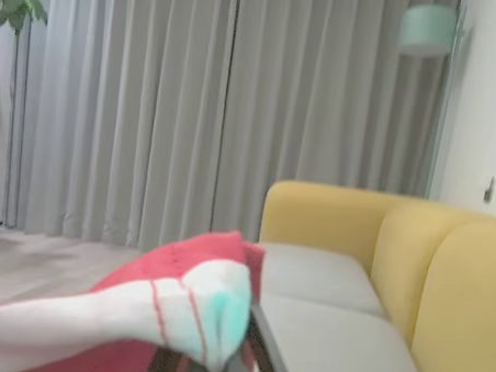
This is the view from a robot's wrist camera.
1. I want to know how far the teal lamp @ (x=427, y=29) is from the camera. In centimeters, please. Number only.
275.3
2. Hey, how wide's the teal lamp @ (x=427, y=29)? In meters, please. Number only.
0.274
